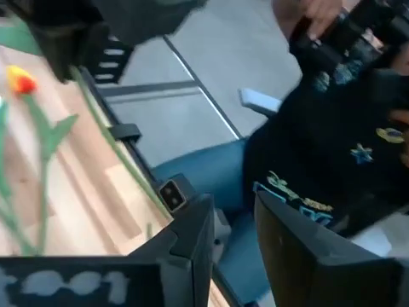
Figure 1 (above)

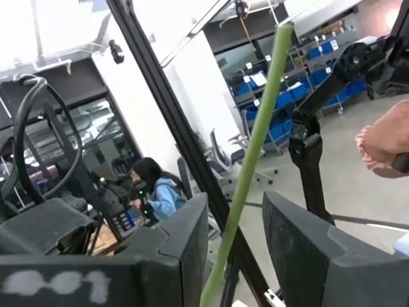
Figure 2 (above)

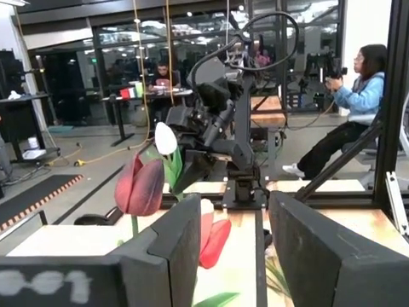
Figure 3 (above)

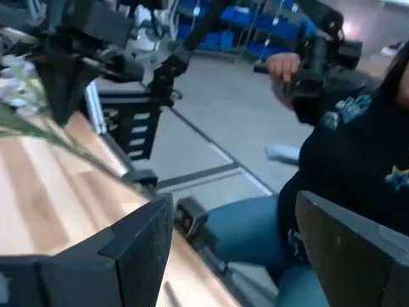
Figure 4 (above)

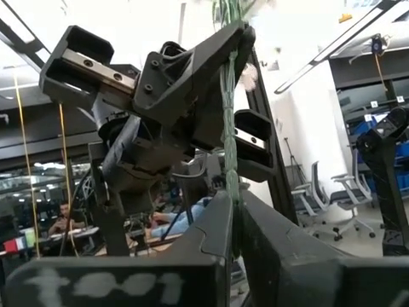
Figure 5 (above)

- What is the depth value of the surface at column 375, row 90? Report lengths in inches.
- 198.7 inches
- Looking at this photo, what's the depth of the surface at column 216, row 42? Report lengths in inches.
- 6.3 inches
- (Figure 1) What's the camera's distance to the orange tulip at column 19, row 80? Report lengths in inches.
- 16.6 inches
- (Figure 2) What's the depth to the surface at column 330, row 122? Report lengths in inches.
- 212.6 inches
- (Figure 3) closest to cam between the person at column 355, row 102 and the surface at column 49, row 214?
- the person at column 355, row 102
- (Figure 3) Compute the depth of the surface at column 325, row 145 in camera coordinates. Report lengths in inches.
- 88.1 inches
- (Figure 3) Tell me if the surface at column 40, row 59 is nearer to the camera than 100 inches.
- nope
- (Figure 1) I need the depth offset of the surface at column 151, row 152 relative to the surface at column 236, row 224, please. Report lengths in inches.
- 31.9 inches
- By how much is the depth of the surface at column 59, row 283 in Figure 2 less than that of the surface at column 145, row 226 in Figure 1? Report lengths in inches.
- 14.5 inches
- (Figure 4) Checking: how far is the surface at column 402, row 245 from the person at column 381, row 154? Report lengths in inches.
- 23.1 inches
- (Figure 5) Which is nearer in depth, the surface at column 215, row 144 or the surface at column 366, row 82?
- the surface at column 215, row 144
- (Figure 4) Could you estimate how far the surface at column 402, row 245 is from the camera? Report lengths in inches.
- 2.4 inches
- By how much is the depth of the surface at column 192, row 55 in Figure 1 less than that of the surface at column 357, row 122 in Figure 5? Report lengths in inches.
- 90.2 inches
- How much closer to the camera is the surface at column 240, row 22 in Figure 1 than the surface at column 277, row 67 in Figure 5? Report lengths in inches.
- 25.7 inches
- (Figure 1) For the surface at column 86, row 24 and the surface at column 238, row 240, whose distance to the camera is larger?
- the surface at column 238, row 240
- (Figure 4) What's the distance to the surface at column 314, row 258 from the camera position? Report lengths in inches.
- 3.5 inches
